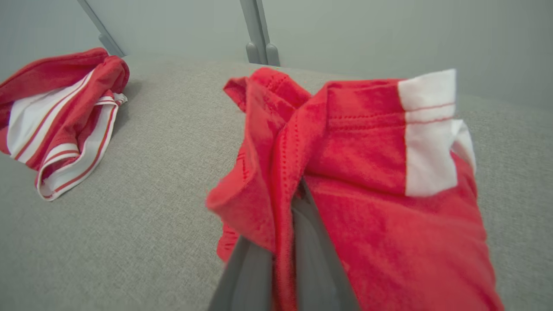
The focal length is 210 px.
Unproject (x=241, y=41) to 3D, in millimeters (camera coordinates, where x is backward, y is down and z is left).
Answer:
(-627, -341, 107)

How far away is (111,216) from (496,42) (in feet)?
1.956

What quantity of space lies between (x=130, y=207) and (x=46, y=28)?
1.156m

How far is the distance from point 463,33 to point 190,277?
0.534m

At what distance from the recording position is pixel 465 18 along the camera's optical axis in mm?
343

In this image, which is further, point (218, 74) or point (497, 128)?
point (218, 74)

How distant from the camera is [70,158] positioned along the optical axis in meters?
0.205

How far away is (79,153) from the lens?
0.215m

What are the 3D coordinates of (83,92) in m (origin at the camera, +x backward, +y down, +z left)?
(-0.255, -0.079, 0.242)

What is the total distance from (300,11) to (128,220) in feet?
1.724

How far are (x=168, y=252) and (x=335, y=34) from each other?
1.720ft

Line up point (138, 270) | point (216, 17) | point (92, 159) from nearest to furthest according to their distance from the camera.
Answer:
point (138, 270)
point (92, 159)
point (216, 17)

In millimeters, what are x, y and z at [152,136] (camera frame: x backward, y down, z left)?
(-239, -22, 141)

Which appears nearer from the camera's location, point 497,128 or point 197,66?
point 497,128

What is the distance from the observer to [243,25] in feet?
1.909

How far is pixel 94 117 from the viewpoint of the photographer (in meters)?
0.249

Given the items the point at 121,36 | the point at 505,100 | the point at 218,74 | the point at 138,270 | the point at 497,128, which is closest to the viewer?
the point at 138,270

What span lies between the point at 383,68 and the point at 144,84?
0.484 meters

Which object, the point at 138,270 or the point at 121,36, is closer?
the point at 138,270

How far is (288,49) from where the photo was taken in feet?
1.897

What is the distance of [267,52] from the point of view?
61.5 centimetres

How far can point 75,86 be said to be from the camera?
267 millimetres

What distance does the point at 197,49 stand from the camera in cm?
74.7
